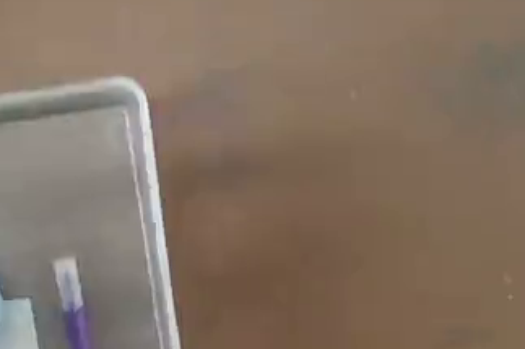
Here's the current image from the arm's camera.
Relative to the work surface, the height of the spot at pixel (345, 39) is 0.0 cm.
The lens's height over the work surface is 44.0 cm.
